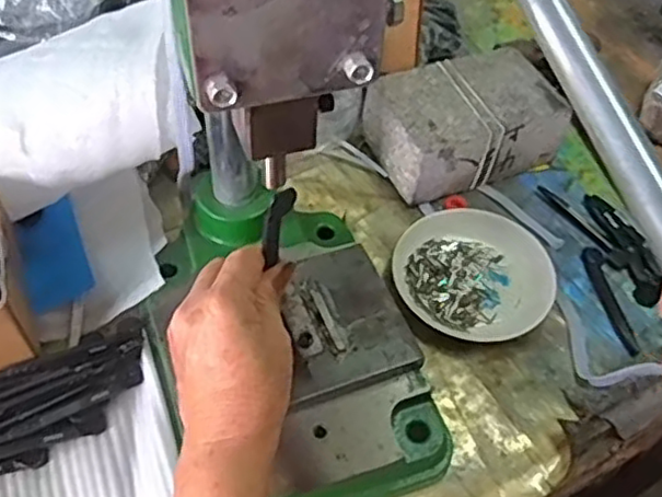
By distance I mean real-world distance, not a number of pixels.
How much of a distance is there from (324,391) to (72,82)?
0.842ft

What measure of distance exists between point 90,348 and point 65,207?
0.128m

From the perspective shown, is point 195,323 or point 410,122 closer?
point 195,323

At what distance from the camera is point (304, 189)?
603 mm

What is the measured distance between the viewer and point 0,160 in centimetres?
48.2

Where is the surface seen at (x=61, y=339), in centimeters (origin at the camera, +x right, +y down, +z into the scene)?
(-18.5, 6.3, 49.6)

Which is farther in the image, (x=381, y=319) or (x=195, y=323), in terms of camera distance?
(x=381, y=319)

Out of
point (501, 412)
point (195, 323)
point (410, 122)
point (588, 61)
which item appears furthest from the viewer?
point (410, 122)

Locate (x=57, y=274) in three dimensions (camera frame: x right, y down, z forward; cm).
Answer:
(-20.0, 1.9, 52.7)

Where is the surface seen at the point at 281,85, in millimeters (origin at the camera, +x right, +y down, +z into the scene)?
(-19, -65, 284)

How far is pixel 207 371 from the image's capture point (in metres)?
0.350

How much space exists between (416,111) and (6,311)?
0.336 m

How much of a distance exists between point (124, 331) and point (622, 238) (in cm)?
39.0

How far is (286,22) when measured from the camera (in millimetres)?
263

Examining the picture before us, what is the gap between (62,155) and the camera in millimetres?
483

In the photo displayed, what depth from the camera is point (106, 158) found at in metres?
0.491

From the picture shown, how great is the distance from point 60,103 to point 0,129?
44 mm

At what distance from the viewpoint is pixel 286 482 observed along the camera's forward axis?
402 millimetres

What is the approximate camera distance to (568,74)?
9.95 inches

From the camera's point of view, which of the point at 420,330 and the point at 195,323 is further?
the point at 420,330

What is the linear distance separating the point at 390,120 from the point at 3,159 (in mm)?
289

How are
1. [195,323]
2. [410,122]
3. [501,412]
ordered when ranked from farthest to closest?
1. [410,122]
2. [501,412]
3. [195,323]

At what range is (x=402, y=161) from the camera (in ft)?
1.886
